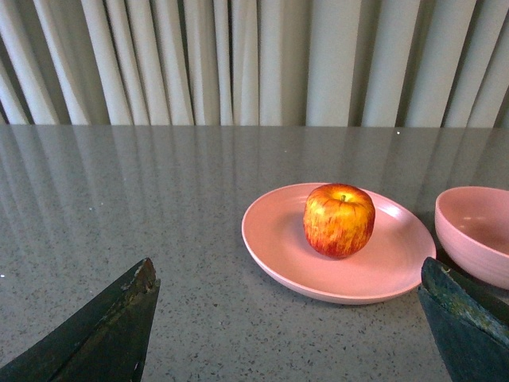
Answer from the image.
How far forward of the tool tip is the apple, along the tool axis?
Approximately 0.16 meters
Is the plate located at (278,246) less than 0.1 meters away from the gripper tips or not? (Y/N)
N
What direction, left or right, puts the gripper in line with the apple?
Right
